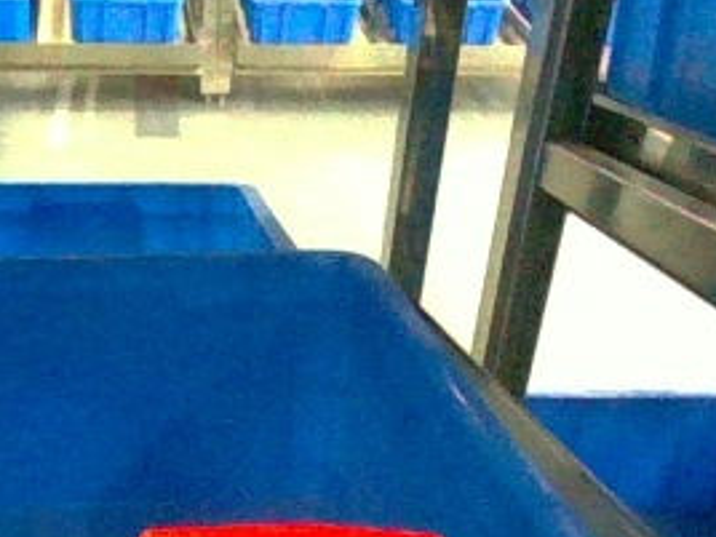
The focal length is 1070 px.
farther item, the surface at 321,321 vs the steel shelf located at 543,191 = the steel shelf located at 543,191
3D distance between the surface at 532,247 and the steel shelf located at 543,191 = 5.4 centimeters
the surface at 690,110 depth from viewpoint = 93.0 centimeters
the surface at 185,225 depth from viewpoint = 106.9 centimeters
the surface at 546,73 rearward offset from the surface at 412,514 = 51.8 centimeters
